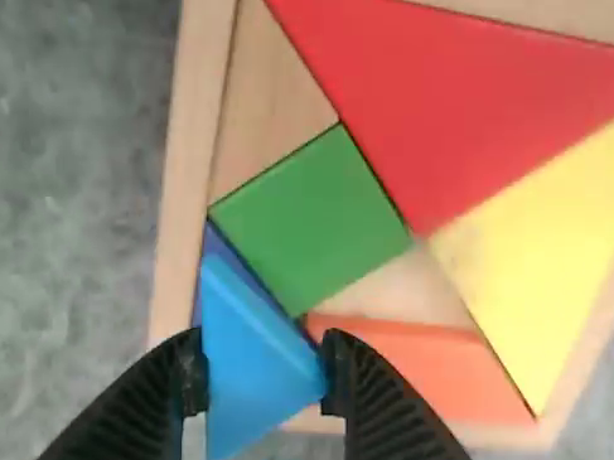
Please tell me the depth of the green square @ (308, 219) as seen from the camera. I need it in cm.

13.2 centimeters

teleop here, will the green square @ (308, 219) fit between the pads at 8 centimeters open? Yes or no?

Yes

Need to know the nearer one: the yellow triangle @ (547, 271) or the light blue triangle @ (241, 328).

The light blue triangle

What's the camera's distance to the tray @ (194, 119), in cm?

12.1 centimeters

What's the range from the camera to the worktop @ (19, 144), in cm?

12.6 centimeters

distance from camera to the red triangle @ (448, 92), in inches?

4.8 inches

